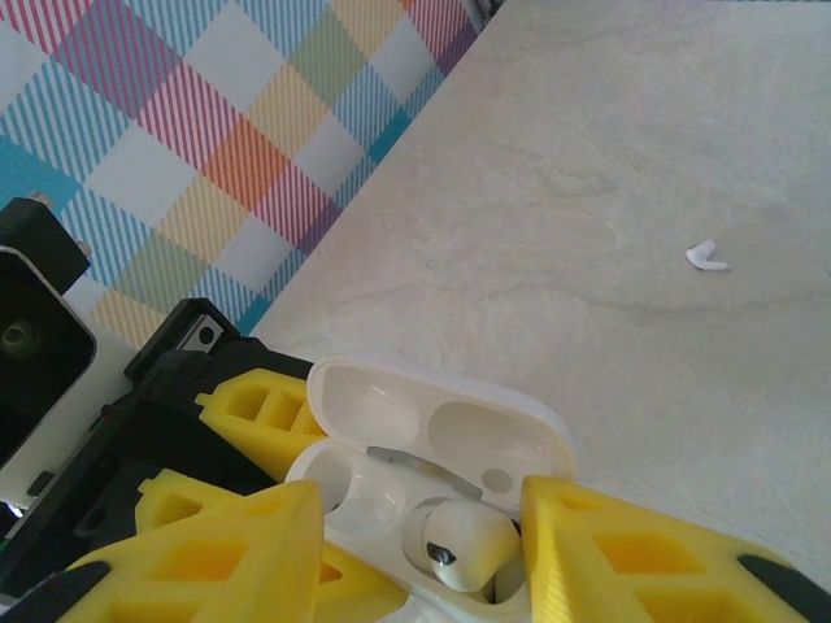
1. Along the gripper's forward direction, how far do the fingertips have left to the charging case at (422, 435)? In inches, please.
0.6 inches.
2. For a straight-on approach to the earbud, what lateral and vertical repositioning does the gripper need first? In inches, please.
0.3 inches to the right, 0.0 inches down.
